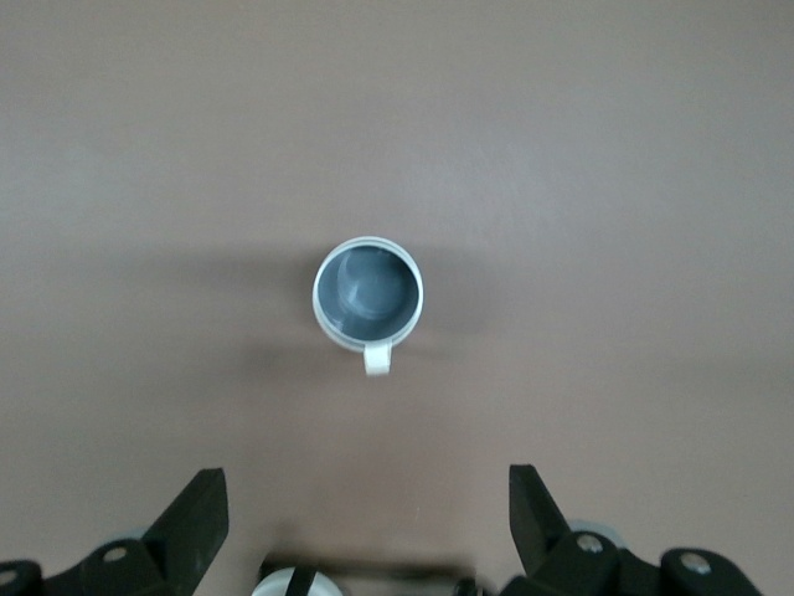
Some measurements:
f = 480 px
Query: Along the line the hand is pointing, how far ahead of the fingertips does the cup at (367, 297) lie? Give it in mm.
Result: 281 mm or so.
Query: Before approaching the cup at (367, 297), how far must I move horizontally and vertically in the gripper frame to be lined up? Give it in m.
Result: Shift 0.016 m left and 0.030 m up.
